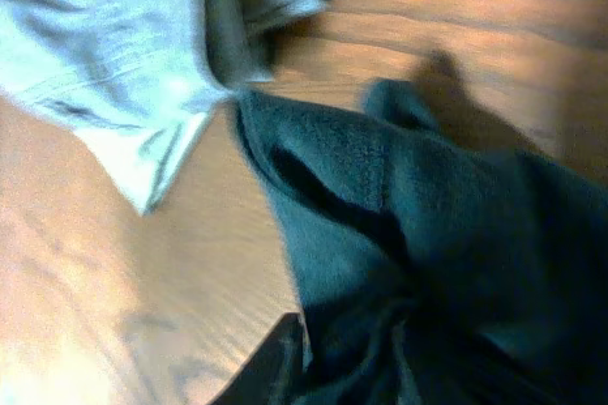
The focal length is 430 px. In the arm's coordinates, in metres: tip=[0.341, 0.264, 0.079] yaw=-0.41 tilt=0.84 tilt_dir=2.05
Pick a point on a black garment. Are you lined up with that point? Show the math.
Black garment: pixel (525, 298)
Where the gripper would land if lowered vertically: (342, 345)
Gap right in the picture ~ 0.022 m
Gap up in the picture ~ 0.006 m
Picture right, in the arm's axes = (cos(yaw), sin(yaw)) = (cos(-0.41), sin(-0.41)) = (0.917, -0.399)
Picture up, in the arm's axes = (-sin(yaw), cos(yaw)) = (0.399, 0.917)
Move = gap right * picture right + gap up * picture up = 0.022 * (0.917, -0.399) + 0.006 * (0.399, 0.917) = (0.023, -0.003) m
New position = tip + move = (0.341, 0.264) + (0.023, -0.003) = (0.364, 0.261) m
Length of the move = sqrt(0.023**2 + (-0.003)**2) = 0.023 m
Lined up (within 0.02 m)? 0.023 >= 0.02, so no
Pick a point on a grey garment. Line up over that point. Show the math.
Grey garment: pixel (116, 41)
Where the gripper would land if lowered vertically: (342, 345)
Gap right in the picture ~ -0.182 m
Gap up in the picture ~ 0.125 m
Picture right, in the arm's axes = (cos(yaw), sin(yaw)) = (cos(-0.41), sin(-0.41)) = (0.917, -0.399)
Picture up, in the arm's axes = (-sin(yaw), cos(yaw)) = (0.399, 0.917)
Move = gap right * picture right + gap up * picture up = -0.182 * (0.917, -0.399) + 0.125 * (0.399, 0.917) = (-0.117, 0.187) m
New position = tip + move = (0.341, 0.264) + (-0.117, 0.187) = (0.224, 0.451) m
Length of the move = sqrt((-0.117)**2 + 0.187**2) = 0.221 m
Lined up to begin with (within 0.02 m)? 0.221 >= 0.02, so no
